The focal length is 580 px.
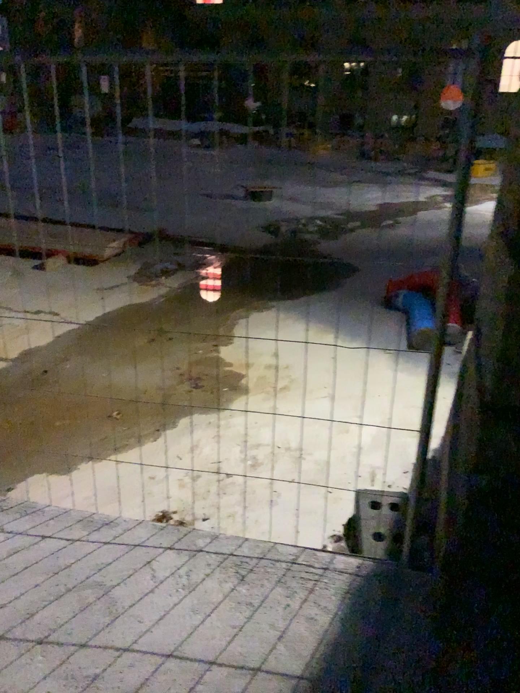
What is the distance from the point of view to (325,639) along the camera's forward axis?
1.75 meters

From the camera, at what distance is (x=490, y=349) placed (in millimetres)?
1904

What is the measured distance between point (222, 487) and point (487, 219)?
176 cm

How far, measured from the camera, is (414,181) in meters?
1.75

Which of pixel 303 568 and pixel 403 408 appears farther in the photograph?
pixel 403 408

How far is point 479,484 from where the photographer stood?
6.39ft

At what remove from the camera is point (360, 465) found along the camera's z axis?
10.3 feet

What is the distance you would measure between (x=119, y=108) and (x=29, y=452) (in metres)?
2.14

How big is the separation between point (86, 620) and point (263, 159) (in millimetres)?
1559

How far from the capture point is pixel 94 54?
179 centimetres

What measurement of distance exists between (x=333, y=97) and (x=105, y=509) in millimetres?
2029

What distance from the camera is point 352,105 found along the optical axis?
170 cm

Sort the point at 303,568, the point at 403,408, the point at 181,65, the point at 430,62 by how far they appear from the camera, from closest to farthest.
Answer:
the point at 430,62 → the point at 181,65 → the point at 303,568 → the point at 403,408

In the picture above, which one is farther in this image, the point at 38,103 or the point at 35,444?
the point at 35,444

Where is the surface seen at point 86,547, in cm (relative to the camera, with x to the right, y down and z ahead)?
(-64, 78, 214)

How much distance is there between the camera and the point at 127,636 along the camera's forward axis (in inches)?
69.5

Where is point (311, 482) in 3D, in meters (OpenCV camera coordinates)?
(0.27, 0.74, 2.96)

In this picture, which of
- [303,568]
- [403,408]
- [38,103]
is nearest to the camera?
[38,103]

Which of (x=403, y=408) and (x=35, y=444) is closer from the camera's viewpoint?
(x=35, y=444)

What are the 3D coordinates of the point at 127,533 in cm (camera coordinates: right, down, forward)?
(-51, 75, 222)

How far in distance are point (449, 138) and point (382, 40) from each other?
1.10 feet

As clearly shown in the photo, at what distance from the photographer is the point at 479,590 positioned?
1.95 m

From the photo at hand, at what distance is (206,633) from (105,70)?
1778 millimetres
